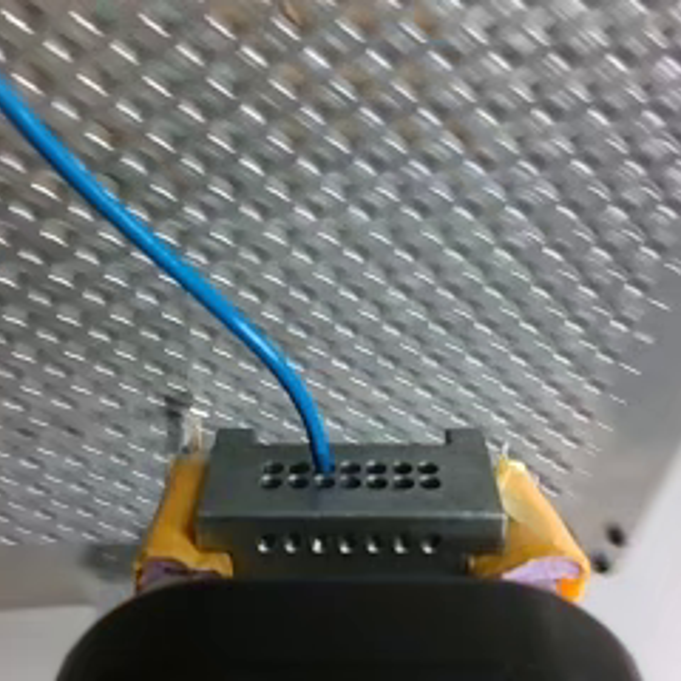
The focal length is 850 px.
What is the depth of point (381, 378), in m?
0.384
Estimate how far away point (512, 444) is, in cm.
43.0
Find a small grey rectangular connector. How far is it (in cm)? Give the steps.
Position in the image: (395, 517)
Endpoints: (200, 502), (497, 502)
Apparent size = 497 - 200 = 297 px
Real size: about 4.0 cm
Depth = focal length * real size / apparent size = 850 * 4.0 / 297 = 11.4 cm
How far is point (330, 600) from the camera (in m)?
0.083
